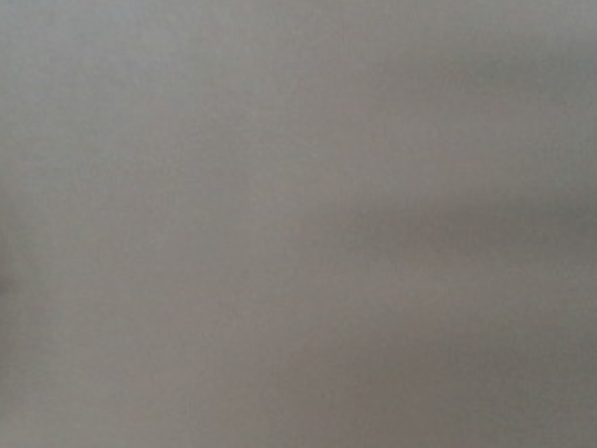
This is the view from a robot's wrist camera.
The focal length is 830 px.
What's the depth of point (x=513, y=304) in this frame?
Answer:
53.9 centimetres
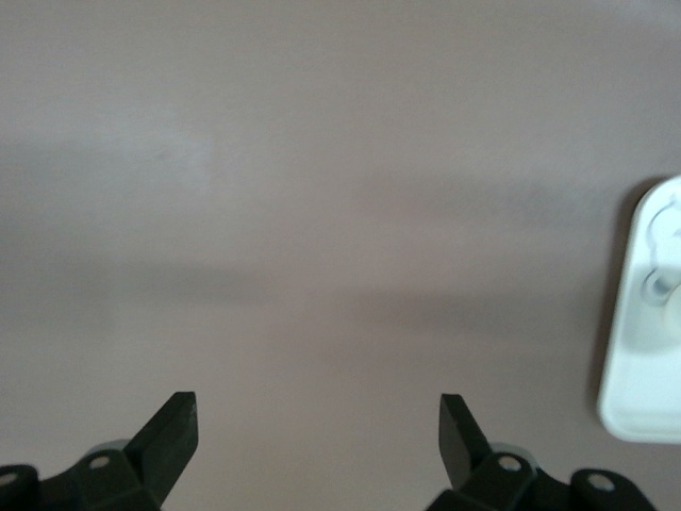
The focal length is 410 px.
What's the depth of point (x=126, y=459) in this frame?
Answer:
10.8 centimetres
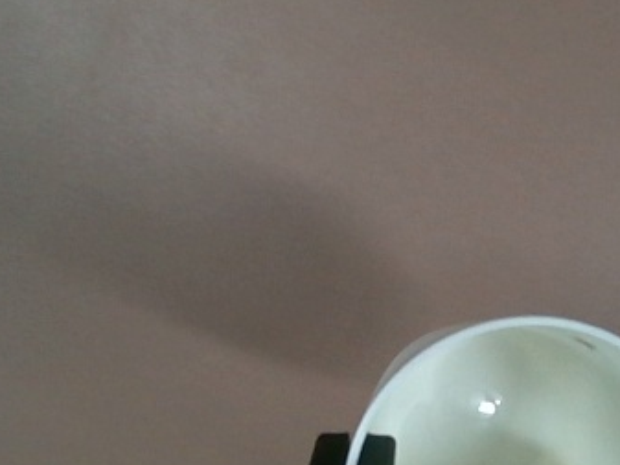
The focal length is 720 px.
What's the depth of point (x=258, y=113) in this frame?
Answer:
31.2 centimetres
